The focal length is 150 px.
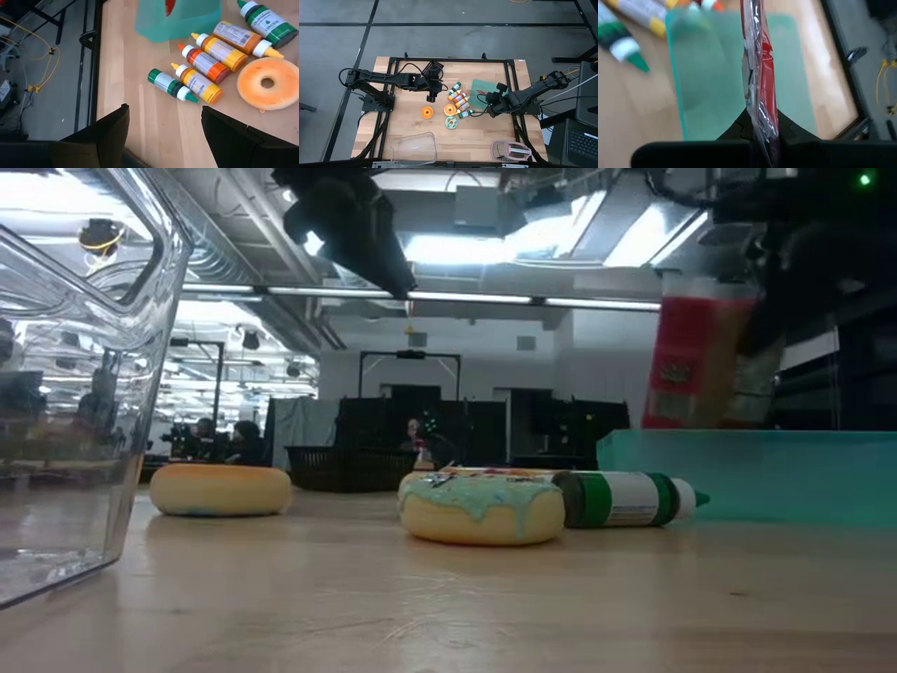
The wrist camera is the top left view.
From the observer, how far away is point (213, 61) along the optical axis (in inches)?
10.91

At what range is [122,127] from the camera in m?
0.086

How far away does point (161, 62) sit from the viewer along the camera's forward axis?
37.6cm

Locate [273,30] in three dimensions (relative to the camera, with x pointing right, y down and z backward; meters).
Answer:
(0.198, -0.089, -0.242)

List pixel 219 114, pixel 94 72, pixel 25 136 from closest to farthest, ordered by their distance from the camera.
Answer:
pixel 219 114 → pixel 94 72 → pixel 25 136

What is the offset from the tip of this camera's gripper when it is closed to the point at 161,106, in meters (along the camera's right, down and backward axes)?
(0.015, 0.030, -0.232)

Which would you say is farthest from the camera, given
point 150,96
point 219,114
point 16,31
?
point 16,31

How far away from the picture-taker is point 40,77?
256.5 cm

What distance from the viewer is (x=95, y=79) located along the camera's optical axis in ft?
1.540

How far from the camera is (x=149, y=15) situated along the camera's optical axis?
0.441 m

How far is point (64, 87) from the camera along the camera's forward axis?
2.113 m

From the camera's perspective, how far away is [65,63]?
226.8 cm

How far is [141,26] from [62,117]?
1.957 metres

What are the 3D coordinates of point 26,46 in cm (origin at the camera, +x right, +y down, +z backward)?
(-271.9, -84.5, -326.4)

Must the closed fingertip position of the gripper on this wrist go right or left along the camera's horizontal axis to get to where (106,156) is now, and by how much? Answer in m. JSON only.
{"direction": "left", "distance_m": 0.030}

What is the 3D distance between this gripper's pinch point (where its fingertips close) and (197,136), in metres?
0.210

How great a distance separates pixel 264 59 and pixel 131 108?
0.291m

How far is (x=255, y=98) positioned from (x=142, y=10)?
15.15 inches

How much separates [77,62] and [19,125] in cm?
155.0

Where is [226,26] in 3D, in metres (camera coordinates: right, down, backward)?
(0.141, -0.110, -0.280)

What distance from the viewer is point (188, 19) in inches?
12.29

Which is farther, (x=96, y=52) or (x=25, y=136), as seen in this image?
(x=25, y=136)

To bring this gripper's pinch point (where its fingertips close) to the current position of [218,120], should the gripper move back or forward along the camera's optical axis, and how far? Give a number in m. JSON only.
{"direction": "back", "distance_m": 0.027}

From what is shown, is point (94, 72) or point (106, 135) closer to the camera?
point (106, 135)

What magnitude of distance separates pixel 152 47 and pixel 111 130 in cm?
35.5

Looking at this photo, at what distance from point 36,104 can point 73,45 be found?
1.123 m

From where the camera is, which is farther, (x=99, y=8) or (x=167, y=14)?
(x=99, y=8)
